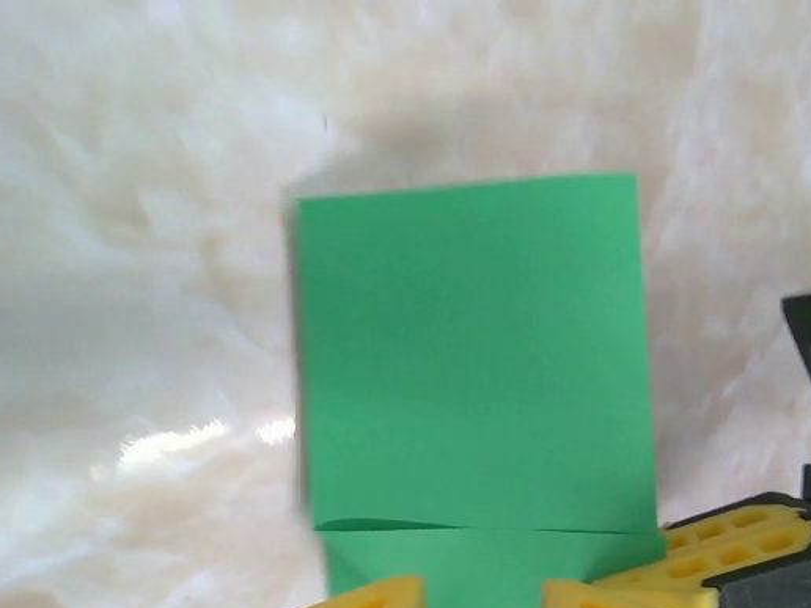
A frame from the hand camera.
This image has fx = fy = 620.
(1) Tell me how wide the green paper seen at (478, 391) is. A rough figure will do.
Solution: 9 cm
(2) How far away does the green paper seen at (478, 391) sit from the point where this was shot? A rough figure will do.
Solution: 16 cm
